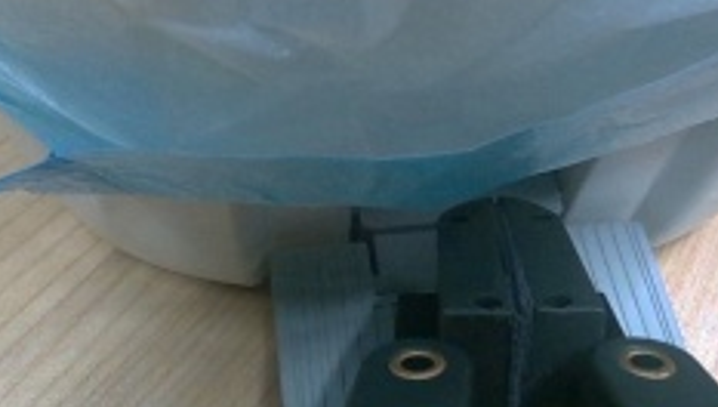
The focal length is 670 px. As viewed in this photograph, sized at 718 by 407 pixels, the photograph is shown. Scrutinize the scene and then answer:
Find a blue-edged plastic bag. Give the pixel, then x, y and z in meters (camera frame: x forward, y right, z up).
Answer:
(426, 7), at (0.057, 0.006, 0.016)

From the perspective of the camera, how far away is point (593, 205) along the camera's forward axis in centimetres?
10.2

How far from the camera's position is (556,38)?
62 millimetres

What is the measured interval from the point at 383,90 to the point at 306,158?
1.5 cm

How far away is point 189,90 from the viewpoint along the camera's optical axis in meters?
0.067

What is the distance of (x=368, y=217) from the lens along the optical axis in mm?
98

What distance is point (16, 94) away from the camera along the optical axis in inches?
2.96

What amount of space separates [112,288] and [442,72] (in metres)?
0.085

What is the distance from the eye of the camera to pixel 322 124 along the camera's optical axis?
2.81 inches

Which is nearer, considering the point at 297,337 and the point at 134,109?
the point at 134,109

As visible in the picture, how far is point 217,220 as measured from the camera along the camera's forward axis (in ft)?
0.345

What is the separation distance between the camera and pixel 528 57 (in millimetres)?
64

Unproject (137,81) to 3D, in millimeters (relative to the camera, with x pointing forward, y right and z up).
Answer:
(68, -21, 12)

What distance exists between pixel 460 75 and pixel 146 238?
71 millimetres

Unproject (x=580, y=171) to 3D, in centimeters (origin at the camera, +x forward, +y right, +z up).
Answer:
(9.4, 3.2, 0.5)

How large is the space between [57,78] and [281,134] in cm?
2.3

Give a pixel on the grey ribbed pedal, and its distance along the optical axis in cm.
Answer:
[318,316], 9.6 cm

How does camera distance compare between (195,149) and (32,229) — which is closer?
(195,149)
